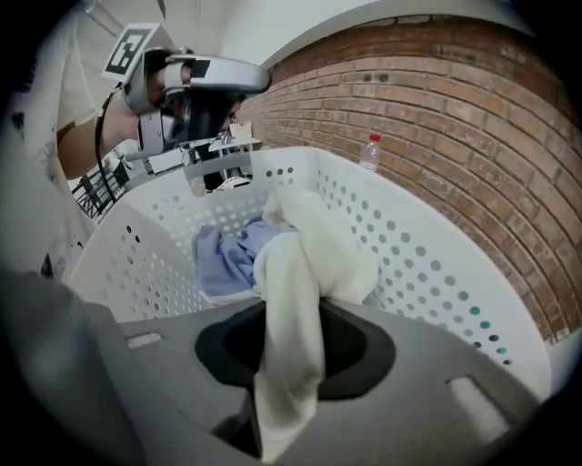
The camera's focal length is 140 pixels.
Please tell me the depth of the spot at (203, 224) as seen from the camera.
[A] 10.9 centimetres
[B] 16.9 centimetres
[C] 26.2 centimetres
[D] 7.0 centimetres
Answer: [B] 16.9 centimetres
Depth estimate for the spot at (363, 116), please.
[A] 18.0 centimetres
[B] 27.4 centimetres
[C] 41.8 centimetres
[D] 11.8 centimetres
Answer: [C] 41.8 centimetres
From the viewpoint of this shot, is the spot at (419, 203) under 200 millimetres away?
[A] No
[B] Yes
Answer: [B] Yes
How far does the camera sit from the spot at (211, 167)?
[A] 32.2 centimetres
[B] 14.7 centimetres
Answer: [B] 14.7 centimetres
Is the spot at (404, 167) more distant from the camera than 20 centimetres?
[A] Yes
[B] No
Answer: [A] Yes
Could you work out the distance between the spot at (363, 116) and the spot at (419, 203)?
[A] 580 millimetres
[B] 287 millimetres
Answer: [A] 580 millimetres
